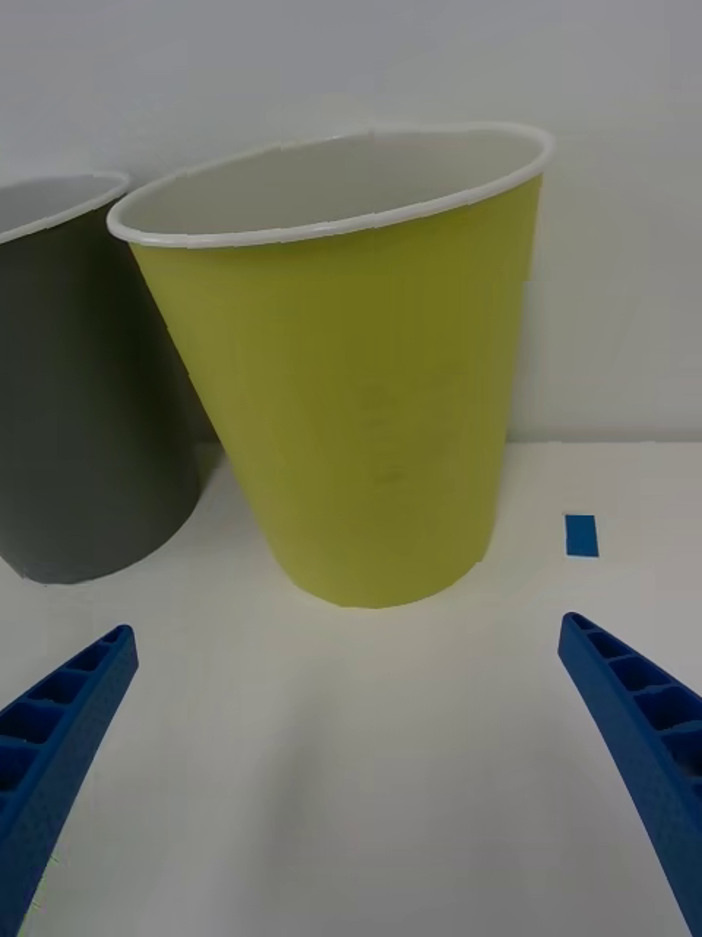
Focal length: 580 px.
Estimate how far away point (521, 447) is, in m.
0.454
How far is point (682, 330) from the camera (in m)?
0.386
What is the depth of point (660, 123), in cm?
31.4
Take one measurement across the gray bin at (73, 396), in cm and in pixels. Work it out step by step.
Real size ~ 27.6 cm
Edges: (106, 174), (106, 576)
Size in the image = 576 - 174 = 402 px
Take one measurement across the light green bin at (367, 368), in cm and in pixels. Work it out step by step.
Real size ~ 28.8 cm
Edges: (322, 141), (399, 604)
Size in the image = sqrt((399 - 322)**2 + (604 - 141)**2) = 469 px
